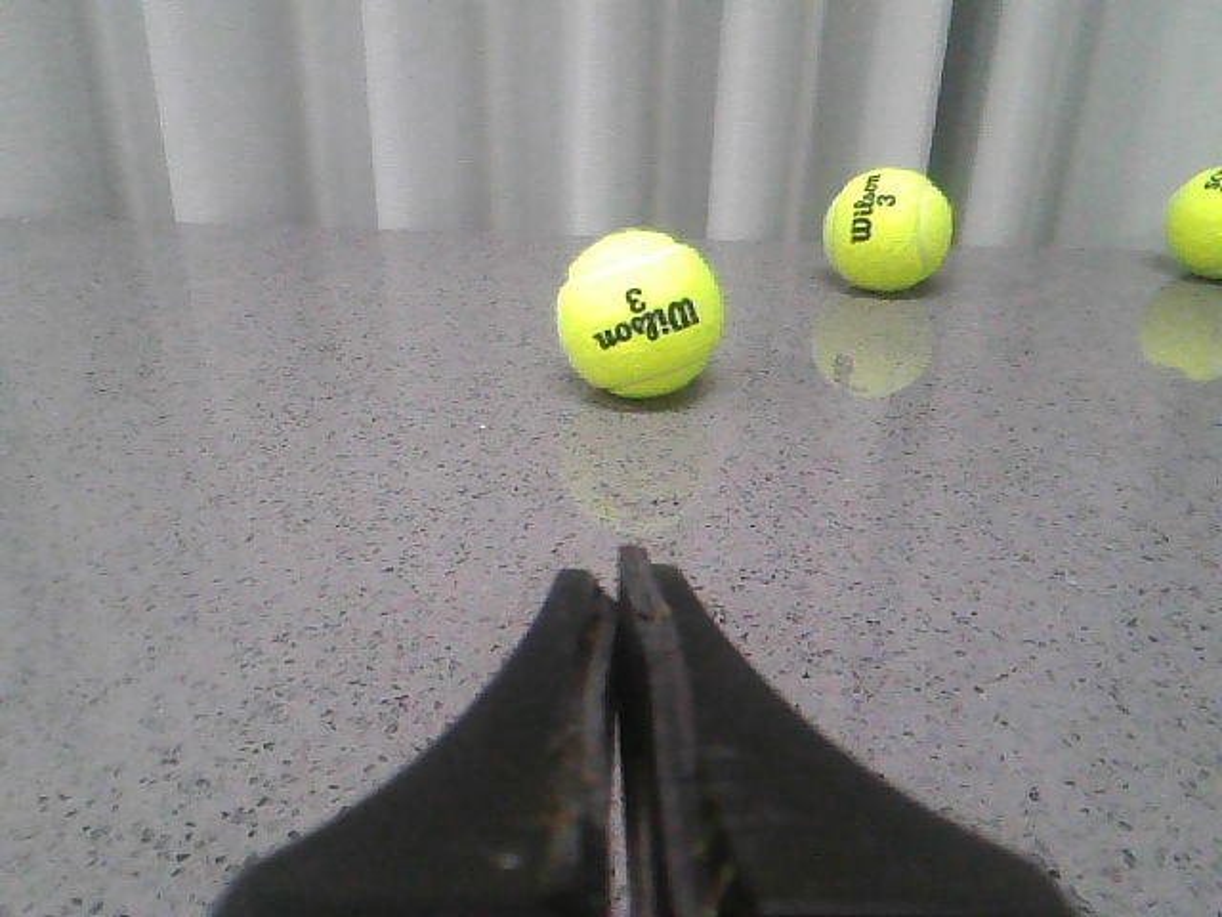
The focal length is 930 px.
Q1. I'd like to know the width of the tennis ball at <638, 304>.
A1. 7 centimeters

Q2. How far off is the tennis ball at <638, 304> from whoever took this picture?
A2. 36 centimeters

